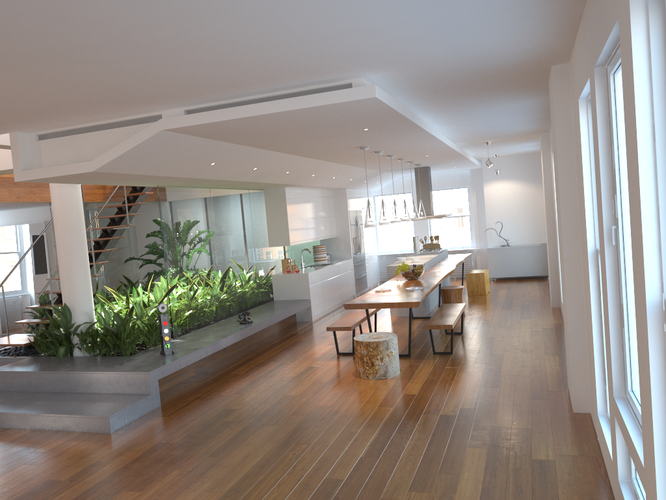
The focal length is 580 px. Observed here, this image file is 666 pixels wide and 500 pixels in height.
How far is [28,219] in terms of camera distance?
10.8m

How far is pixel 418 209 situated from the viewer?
1137 cm

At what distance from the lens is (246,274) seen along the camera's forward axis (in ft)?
29.5

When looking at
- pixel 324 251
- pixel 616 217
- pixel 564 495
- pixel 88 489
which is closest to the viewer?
pixel 616 217

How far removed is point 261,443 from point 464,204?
1036 centimetres

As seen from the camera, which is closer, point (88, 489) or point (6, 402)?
point (88, 489)

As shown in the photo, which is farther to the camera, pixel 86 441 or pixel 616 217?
pixel 86 441

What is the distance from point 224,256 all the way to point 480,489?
5671 mm

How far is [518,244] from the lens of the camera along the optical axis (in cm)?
1284

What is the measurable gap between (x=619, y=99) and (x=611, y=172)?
1.26ft

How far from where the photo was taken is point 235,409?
17.6 ft

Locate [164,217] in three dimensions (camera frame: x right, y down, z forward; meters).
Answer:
(-2.07, -0.40, 7.09)

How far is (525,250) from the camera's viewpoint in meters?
12.4

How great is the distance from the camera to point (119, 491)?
152 inches

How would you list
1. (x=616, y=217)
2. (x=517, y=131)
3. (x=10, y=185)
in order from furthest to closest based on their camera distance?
(x=517, y=131)
(x=10, y=185)
(x=616, y=217)

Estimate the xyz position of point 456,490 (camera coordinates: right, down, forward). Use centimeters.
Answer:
(74, 145, 347)

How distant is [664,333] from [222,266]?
22.8ft

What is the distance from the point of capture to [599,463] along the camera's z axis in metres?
3.67

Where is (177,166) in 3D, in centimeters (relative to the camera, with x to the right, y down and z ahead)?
(-156, -84, 579)

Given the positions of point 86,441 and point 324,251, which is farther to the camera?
point 324,251

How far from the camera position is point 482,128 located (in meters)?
7.72

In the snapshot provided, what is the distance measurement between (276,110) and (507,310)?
607 cm

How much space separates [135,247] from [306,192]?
3207mm
